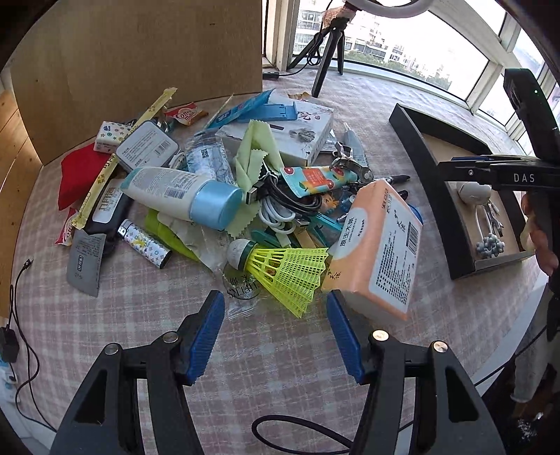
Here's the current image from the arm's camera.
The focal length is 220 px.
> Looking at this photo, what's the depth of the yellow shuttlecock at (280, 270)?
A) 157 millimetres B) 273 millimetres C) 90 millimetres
A
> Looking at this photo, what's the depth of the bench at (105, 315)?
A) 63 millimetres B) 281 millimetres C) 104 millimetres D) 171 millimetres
D
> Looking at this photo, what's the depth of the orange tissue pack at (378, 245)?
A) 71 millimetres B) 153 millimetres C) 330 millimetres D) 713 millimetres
B
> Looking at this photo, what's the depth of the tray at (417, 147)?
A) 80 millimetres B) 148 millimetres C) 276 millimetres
C
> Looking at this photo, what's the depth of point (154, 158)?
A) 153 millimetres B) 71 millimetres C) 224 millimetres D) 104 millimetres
C
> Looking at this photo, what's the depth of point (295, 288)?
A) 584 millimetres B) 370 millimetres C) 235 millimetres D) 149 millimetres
D
